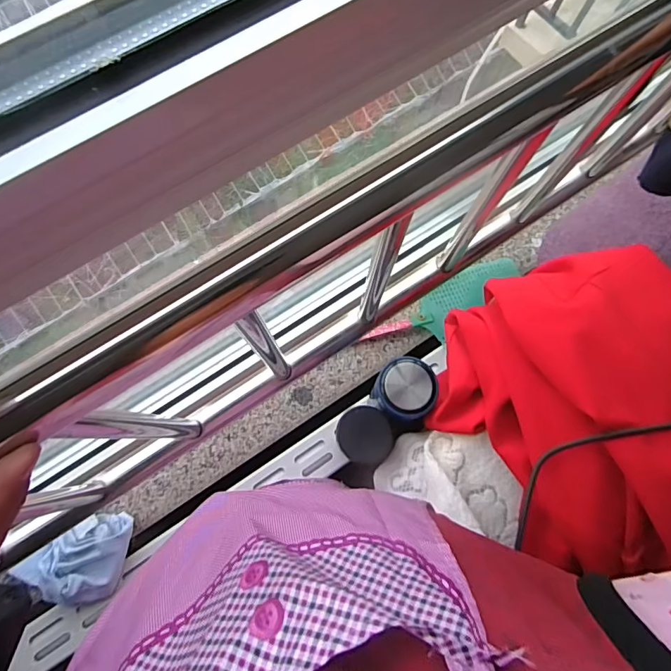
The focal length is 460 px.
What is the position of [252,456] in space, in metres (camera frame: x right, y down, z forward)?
(-0.124, 0.170, 0.697)

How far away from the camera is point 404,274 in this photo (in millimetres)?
633

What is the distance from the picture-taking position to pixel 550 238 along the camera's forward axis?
22.59 inches

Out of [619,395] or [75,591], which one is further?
[75,591]

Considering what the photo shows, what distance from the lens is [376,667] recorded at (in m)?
0.242

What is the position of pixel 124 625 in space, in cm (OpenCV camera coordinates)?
(-13.4, 17.9, 30.9)

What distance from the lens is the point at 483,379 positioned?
0.491 m

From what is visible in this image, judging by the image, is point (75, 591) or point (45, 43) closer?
point (45, 43)

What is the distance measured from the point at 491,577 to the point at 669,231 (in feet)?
1.349

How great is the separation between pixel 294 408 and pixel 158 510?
0.234m

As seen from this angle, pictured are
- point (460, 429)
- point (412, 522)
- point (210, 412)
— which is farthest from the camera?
point (210, 412)

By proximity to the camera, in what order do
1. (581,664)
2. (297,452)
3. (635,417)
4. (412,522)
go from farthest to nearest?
(297,452), (635,417), (412,522), (581,664)

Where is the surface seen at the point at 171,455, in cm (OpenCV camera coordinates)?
(-20.7, 14.6, 59.2)

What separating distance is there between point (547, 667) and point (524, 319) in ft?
0.986

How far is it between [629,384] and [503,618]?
0.251 metres

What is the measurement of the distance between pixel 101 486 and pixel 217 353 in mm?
226

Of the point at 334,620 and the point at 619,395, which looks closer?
the point at 334,620

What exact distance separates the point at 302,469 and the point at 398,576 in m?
0.408

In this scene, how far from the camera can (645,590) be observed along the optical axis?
0.878 feet

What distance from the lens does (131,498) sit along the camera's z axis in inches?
26.51

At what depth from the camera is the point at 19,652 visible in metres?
0.605

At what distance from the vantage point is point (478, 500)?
0.491 metres

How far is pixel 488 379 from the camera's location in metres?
0.485
